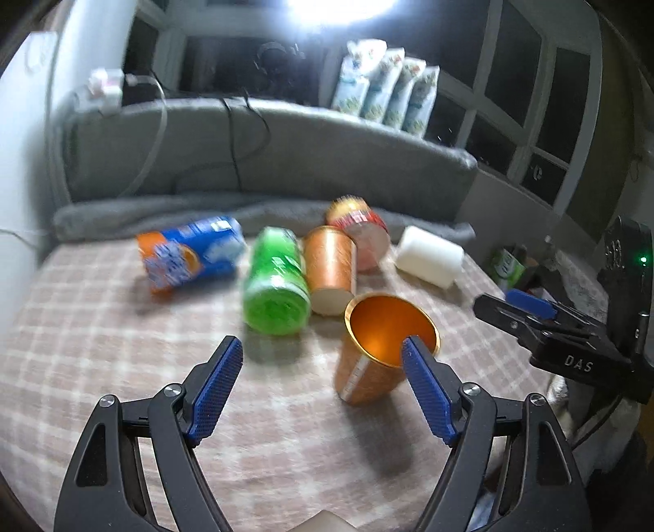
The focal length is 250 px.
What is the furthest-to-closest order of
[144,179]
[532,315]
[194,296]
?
[144,179]
[194,296]
[532,315]

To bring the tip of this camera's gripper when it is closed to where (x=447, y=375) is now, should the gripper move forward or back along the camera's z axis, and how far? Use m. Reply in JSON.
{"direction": "back", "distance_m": 0.049}

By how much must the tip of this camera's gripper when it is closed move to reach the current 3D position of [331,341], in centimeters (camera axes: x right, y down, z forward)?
(1.0, 3.8, 12.6)

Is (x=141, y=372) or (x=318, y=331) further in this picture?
(x=318, y=331)

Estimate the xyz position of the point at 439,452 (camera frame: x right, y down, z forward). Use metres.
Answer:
(0.107, 0.165, 0.168)

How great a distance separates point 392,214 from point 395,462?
39.4 centimetres

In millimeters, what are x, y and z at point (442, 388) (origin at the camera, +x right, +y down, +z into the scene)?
(42, 41, 75)

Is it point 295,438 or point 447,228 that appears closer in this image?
point 295,438

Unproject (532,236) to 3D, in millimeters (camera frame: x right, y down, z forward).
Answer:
(798, -135, 701)

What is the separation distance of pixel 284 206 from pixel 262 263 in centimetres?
16.7

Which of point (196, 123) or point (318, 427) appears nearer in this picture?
point (318, 427)

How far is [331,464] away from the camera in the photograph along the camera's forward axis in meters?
0.153

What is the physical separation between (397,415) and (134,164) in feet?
1.574

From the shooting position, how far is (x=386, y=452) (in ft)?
0.546

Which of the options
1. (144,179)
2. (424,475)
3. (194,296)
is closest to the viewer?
(424,475)

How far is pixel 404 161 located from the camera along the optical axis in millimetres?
417

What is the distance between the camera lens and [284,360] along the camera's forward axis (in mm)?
226

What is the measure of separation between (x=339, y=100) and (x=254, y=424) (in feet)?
2.040

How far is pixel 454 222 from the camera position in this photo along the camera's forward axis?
0.529 m

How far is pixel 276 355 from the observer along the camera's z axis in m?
0.228

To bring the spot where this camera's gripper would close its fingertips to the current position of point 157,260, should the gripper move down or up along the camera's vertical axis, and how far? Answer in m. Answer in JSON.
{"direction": "up", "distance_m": 0.046}

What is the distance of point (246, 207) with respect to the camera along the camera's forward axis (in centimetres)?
36.7

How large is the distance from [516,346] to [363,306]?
12.23 inches

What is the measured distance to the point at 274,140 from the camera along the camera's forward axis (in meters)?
0.339

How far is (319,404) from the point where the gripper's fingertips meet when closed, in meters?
0.103

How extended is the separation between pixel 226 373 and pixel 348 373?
105mm

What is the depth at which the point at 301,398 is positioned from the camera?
0.647 feet
